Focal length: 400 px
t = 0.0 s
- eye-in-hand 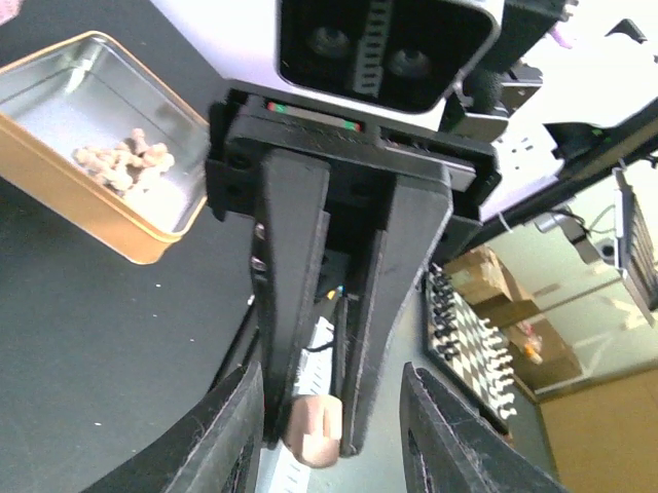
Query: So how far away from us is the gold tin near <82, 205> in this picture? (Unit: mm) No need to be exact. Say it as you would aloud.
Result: three hundred thirty-one millimetres
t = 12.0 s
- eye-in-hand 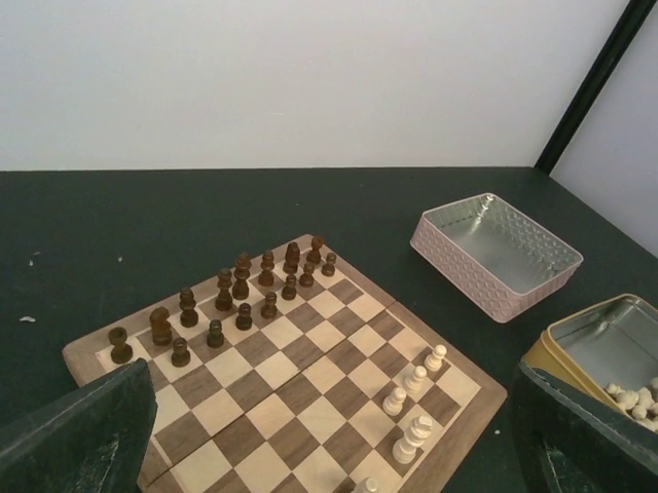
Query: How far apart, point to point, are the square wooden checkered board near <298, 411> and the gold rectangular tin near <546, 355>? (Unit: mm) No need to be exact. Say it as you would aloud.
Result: two hundred sixty-one millimetres
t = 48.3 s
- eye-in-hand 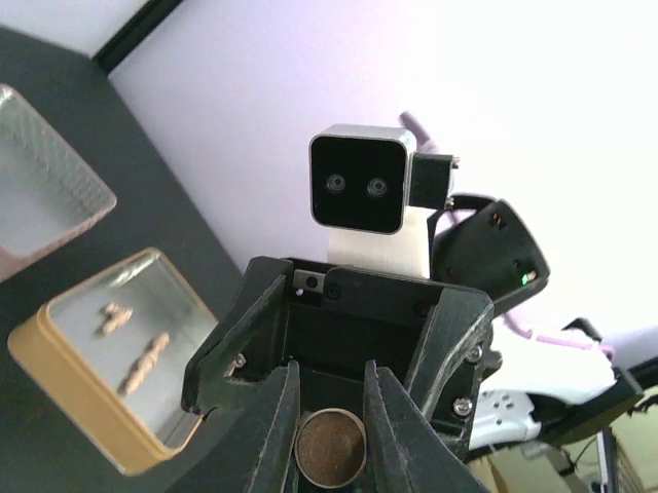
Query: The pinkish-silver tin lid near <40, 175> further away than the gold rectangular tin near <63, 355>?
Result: yes
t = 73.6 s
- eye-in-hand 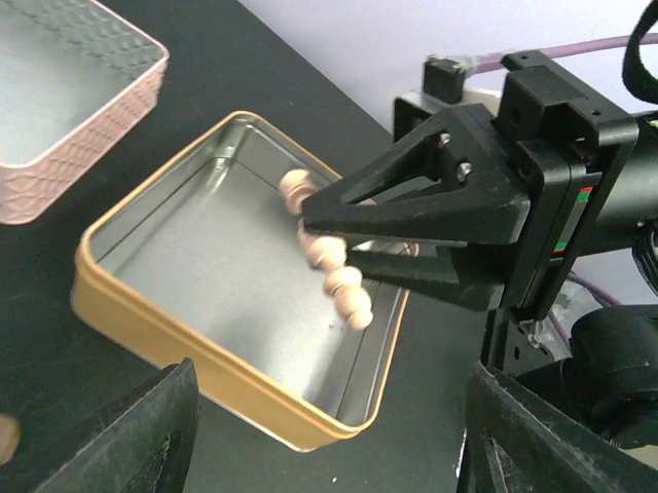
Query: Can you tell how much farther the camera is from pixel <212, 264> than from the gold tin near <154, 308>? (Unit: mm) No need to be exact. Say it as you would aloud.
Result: ninety-four millimetres
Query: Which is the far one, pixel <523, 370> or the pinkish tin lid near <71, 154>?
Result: pixel <523, 370>
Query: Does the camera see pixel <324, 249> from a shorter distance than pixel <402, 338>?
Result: yes
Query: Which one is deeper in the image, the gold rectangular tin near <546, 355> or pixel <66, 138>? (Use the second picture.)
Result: pixel <66, 138>
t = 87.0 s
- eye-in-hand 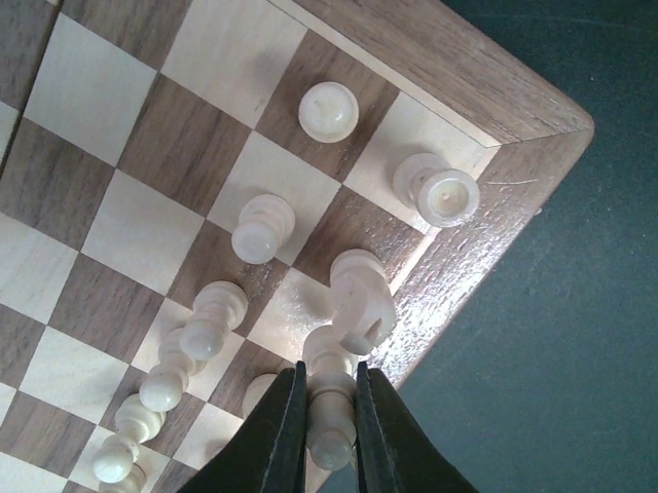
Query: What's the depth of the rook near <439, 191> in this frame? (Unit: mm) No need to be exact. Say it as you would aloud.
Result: ninety millimetres
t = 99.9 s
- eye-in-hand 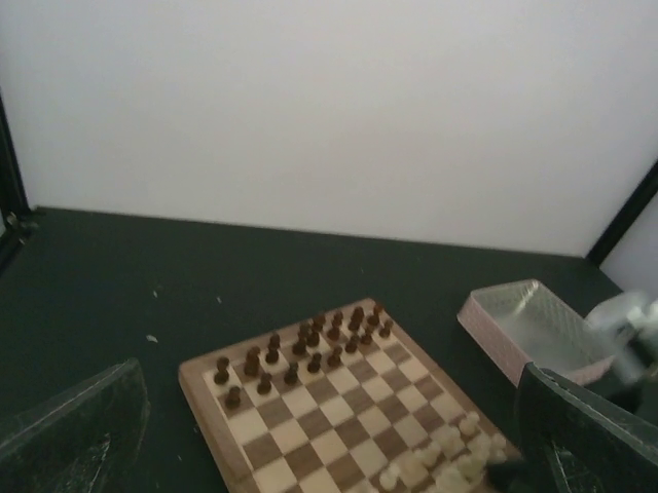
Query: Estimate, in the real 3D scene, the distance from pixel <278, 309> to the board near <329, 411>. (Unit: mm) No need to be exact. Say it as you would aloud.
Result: one hundred eighty-two millimetres
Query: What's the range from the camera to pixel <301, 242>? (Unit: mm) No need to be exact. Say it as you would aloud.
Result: seven hundred twenty-seven millimetres
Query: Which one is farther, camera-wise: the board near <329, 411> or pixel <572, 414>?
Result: the board near <329, 411>
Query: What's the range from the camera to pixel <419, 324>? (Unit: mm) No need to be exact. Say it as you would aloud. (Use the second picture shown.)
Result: four hundred thirty millimetres
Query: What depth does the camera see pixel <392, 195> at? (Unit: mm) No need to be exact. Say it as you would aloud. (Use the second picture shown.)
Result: six hundred seventy-seven millimetres
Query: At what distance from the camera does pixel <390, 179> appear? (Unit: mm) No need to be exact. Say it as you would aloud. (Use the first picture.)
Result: one hundred twenty-four millimetres
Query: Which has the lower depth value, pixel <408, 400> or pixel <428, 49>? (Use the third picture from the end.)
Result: pixel <408, 400>
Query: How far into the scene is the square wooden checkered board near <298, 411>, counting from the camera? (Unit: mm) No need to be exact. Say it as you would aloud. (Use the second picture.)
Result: three hundred thirty millimetres
